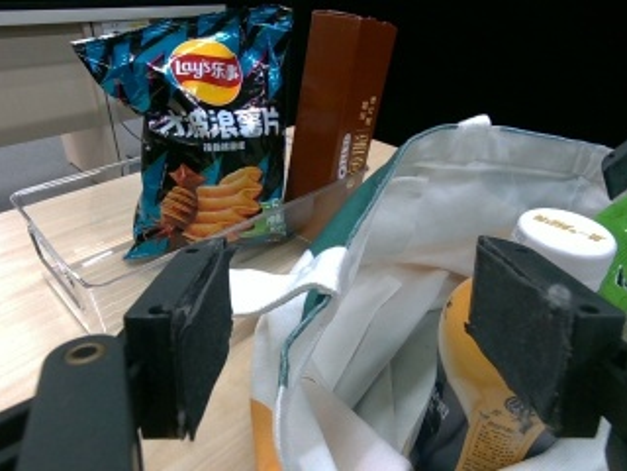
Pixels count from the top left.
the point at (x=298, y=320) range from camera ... 21cm
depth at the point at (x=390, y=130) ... 118cm
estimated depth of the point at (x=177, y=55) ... 32cm
